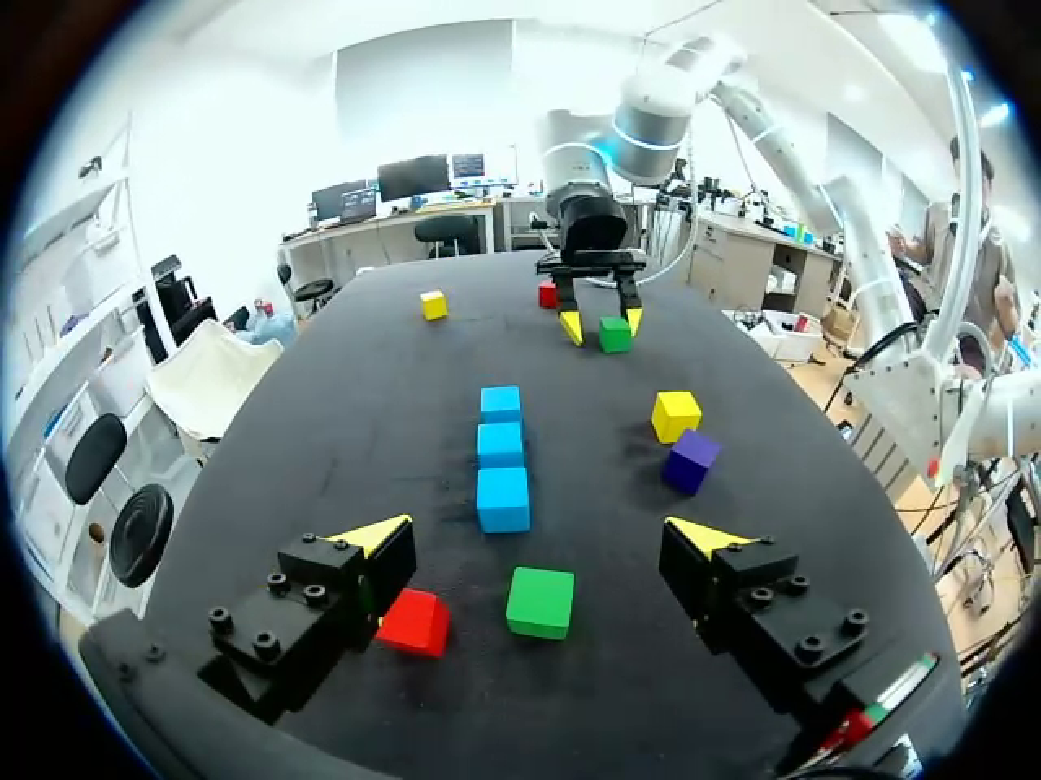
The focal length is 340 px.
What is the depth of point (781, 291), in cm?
177.9
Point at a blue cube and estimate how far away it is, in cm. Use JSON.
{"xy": [505, 511], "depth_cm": 19.4}
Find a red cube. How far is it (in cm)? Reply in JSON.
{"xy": [413, 626], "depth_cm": 13.1}
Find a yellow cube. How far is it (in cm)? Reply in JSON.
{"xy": [677, 413], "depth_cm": 25.2}
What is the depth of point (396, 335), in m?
0.43
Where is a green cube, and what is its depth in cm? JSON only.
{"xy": [540, 593], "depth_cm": 14.9}
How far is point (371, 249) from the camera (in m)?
2.56
